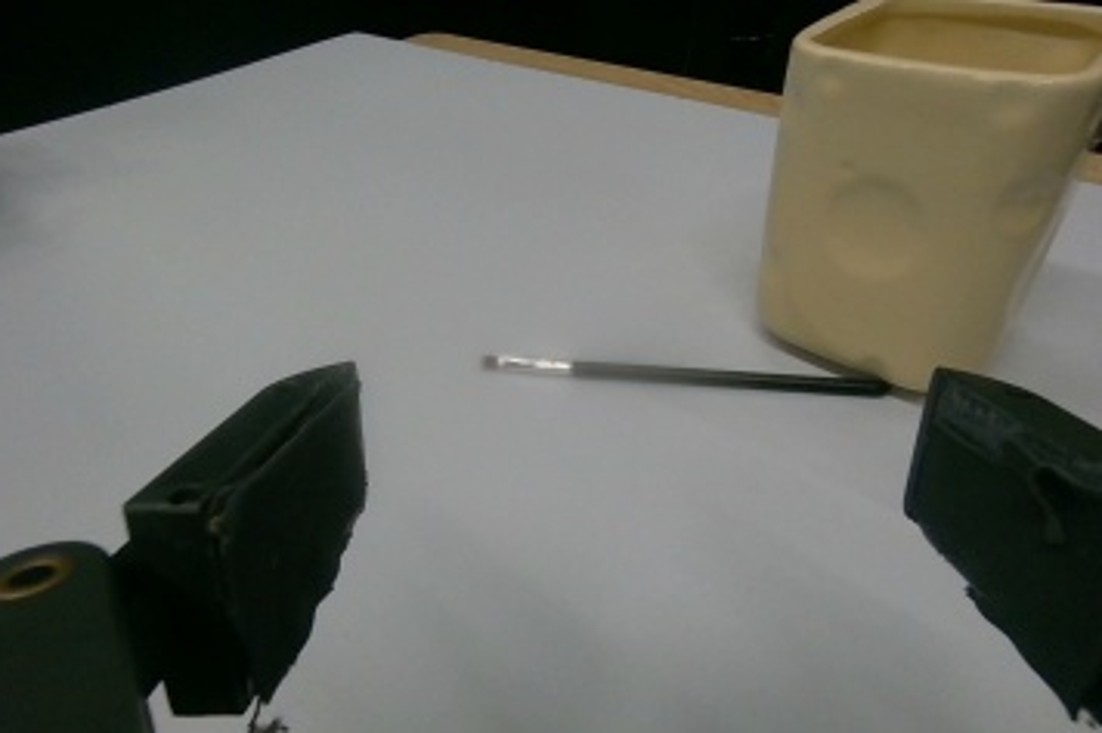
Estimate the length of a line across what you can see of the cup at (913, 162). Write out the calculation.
Physical size ≈ 8.5 cm
Edge pixels: (783, 114), (1061, 218)
Apparent size = √((1061 − 783)² + (218 − 114)²) = 297 px
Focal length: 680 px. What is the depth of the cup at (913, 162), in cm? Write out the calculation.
Distance from the camera = focal length × physical size ÷ apparent size = 680 × 8.5 ÷ 297 = 19.5 cm
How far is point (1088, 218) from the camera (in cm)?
32.9
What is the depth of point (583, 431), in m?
0.239
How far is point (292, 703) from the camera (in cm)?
17.1
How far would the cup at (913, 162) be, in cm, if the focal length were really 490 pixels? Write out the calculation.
Distance from the camera = focal length × physical size ÷ apparent size = 490 × 8.5 ÷ 297 = 14.0 cm
